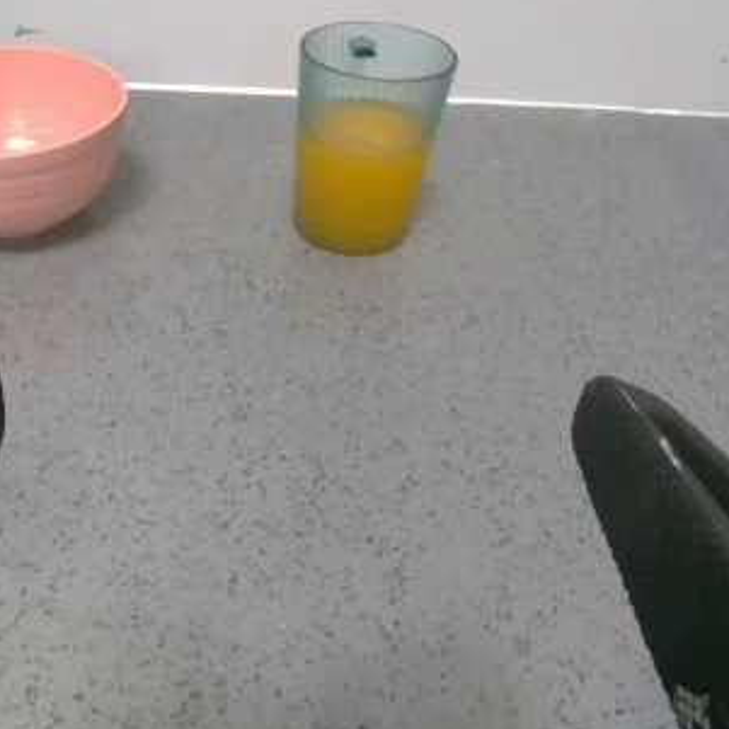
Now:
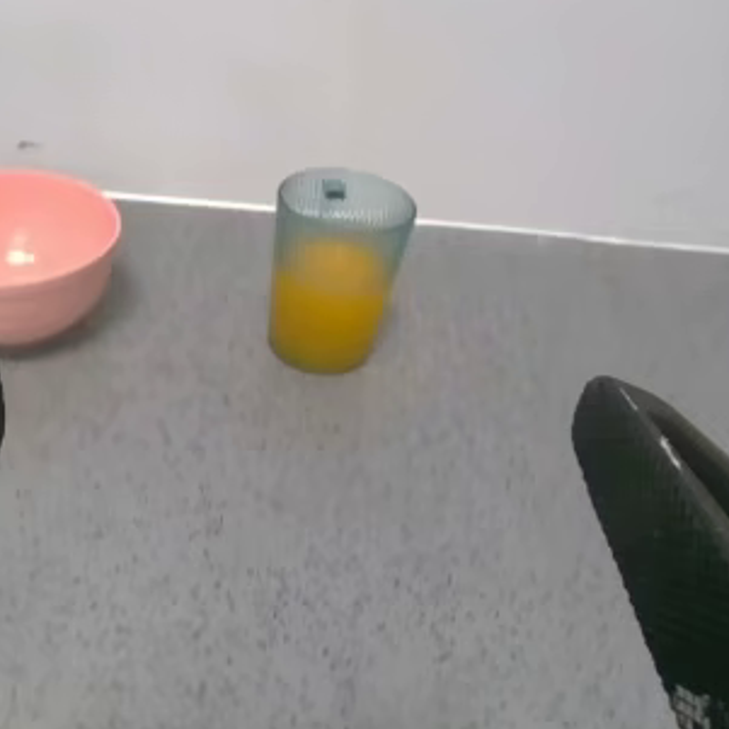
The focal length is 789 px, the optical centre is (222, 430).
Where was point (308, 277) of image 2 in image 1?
[337, 139]
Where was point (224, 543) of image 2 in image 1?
[252, 430]
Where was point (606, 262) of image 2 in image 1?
[664, 134]
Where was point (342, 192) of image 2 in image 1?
[372, 50]
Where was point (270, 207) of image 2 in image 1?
[291, 84]
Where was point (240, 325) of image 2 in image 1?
[263, 209]
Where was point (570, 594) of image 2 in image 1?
hidden
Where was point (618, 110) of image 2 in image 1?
out of view
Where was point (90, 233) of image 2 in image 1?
[93, 105]
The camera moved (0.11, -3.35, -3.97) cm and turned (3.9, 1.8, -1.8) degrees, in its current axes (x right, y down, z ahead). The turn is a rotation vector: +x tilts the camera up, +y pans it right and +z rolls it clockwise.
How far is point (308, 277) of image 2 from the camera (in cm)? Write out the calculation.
Match in image 1: (337, 139)
Lens distortion: small
Corrected for the turn = (337, 139) rotated by (-3.9, -1.8, 1.8) degrees = (318, 203)
Parallax in y = 203 - 277 = -74 px
Pixels from centre = 203 - 430 = -227 px
Depth = (focal length * move down - pixels from centre * move ahead) / parallax = (789 * (-3.35) - (-227) * (-3.97)) / (-74) = (-2643.15 - 901.19) / (-74) = -3544.34 / (-74) = 47.9 cm
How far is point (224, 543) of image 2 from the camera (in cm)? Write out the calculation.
Match in image 1: (252, 430)
Lens distortion: small
Corrected for the turn = (252, 430) rotated by (-3.9, -1.8, 1.8) degrees = (226, 484)
Parallax in y = 484 - 543 = -59 px
Pixels from centre = 484 - 430 = 54 px
Depth = (focal length * move down - pixels from centre * move ahead) / parallax = (789 * (-3.35) - 54 * (-3.97)) / (-59) = (-2643.15 - (-214.38)) / (-59) = -2428.77 / (-59) = 41.2 cm
